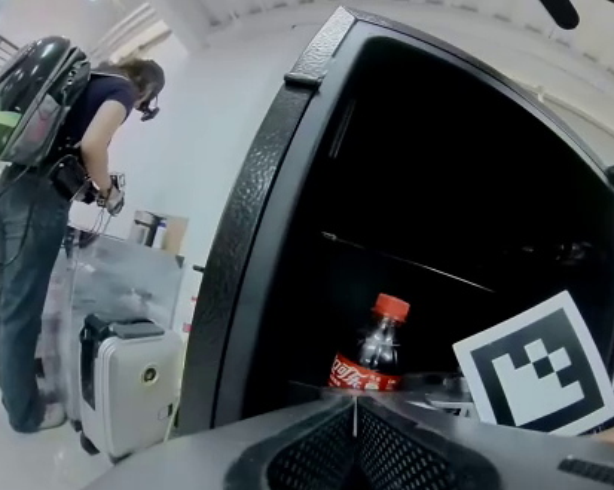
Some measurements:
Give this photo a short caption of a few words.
Gripper reaching toward a cola bottle
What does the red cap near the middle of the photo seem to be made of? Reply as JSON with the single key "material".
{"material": "plastic"}
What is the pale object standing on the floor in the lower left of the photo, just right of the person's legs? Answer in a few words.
A hard-shell suitcase or case
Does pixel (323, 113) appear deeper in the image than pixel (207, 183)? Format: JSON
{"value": false}
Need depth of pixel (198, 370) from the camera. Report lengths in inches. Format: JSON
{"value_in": 3.8}
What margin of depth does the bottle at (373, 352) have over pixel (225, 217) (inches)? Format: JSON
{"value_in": 1.1}
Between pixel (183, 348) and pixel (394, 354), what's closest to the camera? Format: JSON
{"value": "pixel (394, 354)"}
